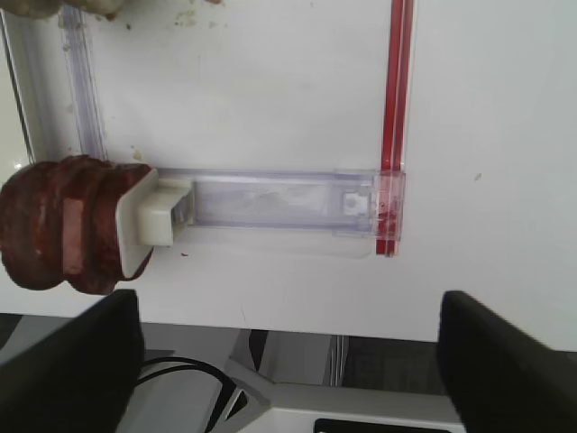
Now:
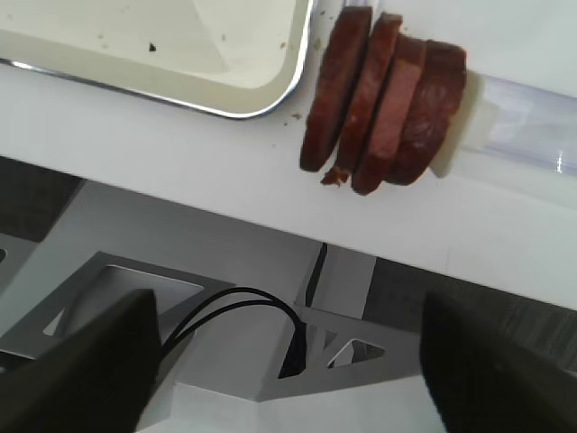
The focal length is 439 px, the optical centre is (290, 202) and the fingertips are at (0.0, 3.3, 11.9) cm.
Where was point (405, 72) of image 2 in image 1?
[71, 207]
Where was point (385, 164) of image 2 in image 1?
[82, 276]
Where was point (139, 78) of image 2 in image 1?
out of view
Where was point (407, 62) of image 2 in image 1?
[71, 199]
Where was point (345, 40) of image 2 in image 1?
[5, 202]
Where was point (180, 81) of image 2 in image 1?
out of view
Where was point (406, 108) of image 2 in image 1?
[79, 234]
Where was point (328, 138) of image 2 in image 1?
[32, 267]
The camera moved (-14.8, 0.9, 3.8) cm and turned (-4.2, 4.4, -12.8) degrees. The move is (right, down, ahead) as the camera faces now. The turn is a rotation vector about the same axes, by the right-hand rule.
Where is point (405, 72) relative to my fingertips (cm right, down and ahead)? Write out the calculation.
Same point in image 1: (71, 207)
Lens distortion: small
With the camera's turn undone = (71, 207) rotated by (4.2, -4.4, 12.8) degrees = (34, 120)
Shift in x = 34 - 405 = -371 px
Pixels from centre = 34 - 290 = -256 px
Depth = (focal length * move right - pixels from centre * move ahead) / shift = (439 * (-14.8) - (-256) * 3.8) / (-371) = (-6497.2 - (-972.8)) / (-371) = -5524.4 / (-371) = 14.9 cm
Right of the camera = (x - centre x) * depth / focal length = (405 - 290) * 14.9 / 439 = 3.9 cm
Down from the camera = (y - centre y) * depth / focal length = (72 - 202) * 14.9 / 439 = -4.4 cm
Offset = (right, down, depth) - fingertips = (3.9, -4.4, 14.9) - (0.0, 3.3, 11.9) = (3.9, -7.7, 3.0) cm
Would the fingertips close on that exact spot? no
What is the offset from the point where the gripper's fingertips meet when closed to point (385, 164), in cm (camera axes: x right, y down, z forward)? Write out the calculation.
Same point in image 1: (82, 276)
Lens distortion: small
With the camera's turn undone = (82, 276) rotated by (4.2, -4.4, 12.8) degrees = (32, 193)
Shift in x = 32 - 385 = -353 px
Pixels from centre = 32 - 290 = -258 px
Depth = (focal length * move right - pixels from centre * move ahead) / shift = (439 * (-14.8) - (-258) * 3.8) / (-353) = (-6497.2 - (-980.4)) / (-353) = -5516.8 / (-353) = 15.6 cm
Right of the camera = (x - centre x) * depth / focal length = (385 - 290) * 15.6 / 439 = 3.4 cm
Down from the camera = (y - centre y) * depth / focal length = (164 - 202) * 15.6 / 439 = -1.4 cm
Offset = (right, down, depth) - fingertips = (3.4, -1.4, 15.6) - (0.0, 3.3, 11.9) = (3.4, -4.7, 3.7) cm
Would the fingertips close on that exact spot? no
